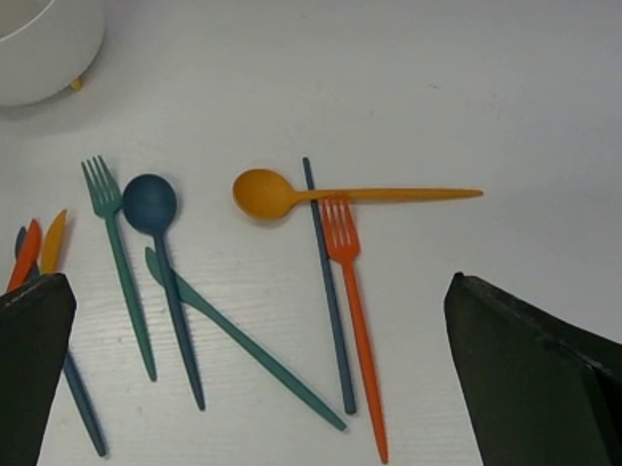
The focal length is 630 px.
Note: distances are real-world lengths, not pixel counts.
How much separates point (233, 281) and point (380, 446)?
14.4cm

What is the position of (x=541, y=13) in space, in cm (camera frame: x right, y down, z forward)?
(18.3, -17.5, 50.7)

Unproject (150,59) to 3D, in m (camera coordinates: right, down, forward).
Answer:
(-0.138, -0.149, 0.524)

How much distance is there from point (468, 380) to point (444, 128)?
36.1 cm

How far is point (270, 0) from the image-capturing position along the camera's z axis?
21.18 inches

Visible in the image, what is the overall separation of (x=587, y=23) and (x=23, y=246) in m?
0.470

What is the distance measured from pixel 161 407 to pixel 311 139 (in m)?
0.222

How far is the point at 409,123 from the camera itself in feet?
1.572

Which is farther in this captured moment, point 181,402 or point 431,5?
point 431,5

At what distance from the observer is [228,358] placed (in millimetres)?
421

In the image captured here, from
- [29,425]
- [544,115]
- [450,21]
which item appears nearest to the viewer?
[29,425]

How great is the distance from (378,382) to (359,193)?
0.429ft

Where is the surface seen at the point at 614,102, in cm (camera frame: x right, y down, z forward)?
(22.0, -9.5, 47.0)

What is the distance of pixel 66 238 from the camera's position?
46.5 cm

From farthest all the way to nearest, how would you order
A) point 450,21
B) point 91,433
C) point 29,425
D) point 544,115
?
point 450,21
point 544,115
point 91,433
point 29,425

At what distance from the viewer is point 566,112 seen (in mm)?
471

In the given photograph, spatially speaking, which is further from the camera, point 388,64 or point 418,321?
point 388,64

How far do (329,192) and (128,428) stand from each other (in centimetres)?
21.1

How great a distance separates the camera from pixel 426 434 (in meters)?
0.395

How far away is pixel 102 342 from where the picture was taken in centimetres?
43.2

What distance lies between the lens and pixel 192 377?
416mm

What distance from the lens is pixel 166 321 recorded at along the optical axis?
43.4 centimetres
